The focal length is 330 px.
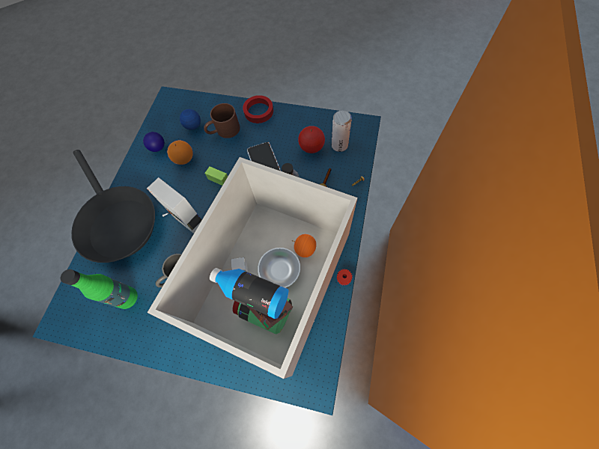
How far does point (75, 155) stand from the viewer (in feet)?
3.304

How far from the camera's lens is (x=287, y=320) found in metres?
0.845

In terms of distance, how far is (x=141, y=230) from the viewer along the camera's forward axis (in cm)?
96.9

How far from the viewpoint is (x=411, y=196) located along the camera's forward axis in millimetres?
1449

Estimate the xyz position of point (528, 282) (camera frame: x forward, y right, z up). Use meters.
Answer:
(0.460, 0.322, -0.081)

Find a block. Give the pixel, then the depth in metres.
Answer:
(216,176), 0.991 metres

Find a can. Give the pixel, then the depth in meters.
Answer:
(341, 130), 0.952 meters

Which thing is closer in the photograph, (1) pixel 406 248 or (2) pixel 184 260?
(2) pixel 184 260

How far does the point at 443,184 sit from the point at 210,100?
83.6cm

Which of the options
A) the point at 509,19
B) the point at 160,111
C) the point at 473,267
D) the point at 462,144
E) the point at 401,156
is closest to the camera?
the point at 473,267

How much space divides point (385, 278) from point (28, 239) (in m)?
2.147

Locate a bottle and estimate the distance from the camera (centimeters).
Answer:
(101, 289), 75.2 centimeters

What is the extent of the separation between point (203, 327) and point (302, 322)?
0.344 meters

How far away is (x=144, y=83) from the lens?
249.7cm

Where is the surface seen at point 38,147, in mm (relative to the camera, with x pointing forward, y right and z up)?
(2297, -1830, 538)

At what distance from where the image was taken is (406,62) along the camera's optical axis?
8.029 ft

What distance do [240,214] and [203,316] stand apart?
11.27 inches

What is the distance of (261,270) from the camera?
0.884m

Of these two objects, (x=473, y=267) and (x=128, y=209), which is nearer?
(x=473, y=267)

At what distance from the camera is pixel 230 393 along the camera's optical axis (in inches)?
63.62
